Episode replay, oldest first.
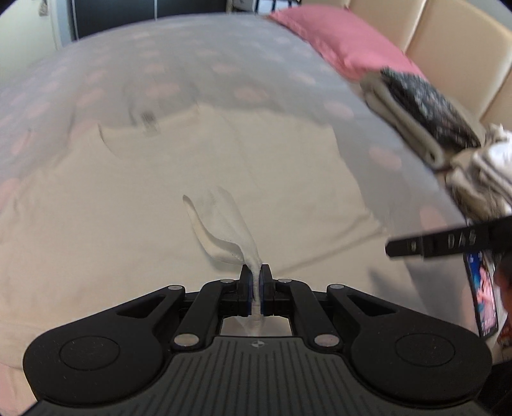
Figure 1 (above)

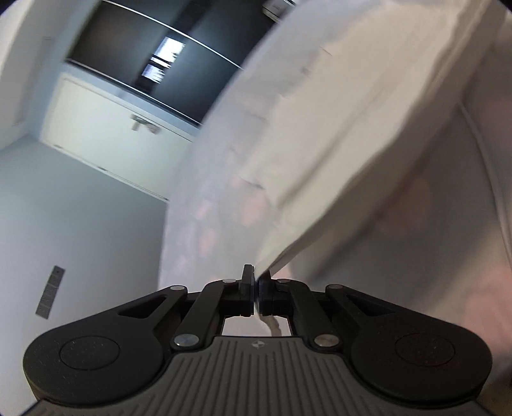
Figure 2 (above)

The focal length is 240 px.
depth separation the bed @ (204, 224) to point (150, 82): 141.4 centimeters.
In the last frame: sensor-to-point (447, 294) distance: 12.9 centimeters.
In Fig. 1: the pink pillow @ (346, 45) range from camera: 61.8 centimeters.
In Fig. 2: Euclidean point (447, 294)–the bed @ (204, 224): 56.8 centimeters.
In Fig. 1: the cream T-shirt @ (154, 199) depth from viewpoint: 25.3 centimeters.
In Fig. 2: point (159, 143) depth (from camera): 239.4 centimeters.
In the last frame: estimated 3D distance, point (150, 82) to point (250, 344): 267.0 centimeters.
